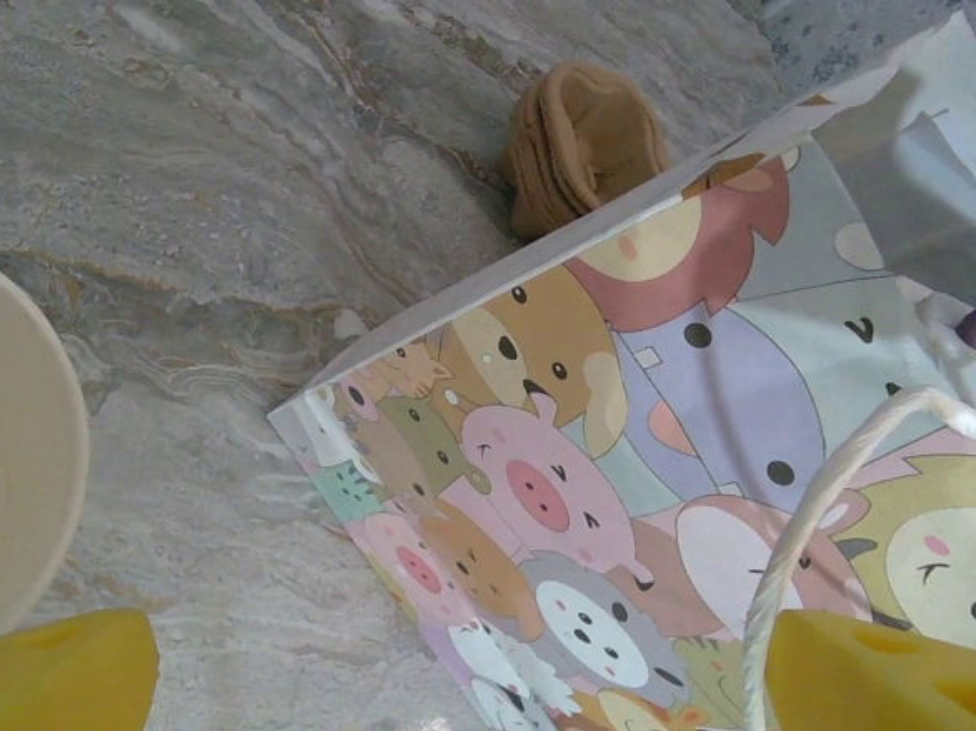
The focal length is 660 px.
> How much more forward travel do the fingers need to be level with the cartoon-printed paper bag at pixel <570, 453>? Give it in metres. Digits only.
0.09
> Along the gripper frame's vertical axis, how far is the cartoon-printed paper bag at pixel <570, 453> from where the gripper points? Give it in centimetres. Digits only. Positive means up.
-2
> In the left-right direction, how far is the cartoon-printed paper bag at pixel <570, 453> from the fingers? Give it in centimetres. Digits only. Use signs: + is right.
+3
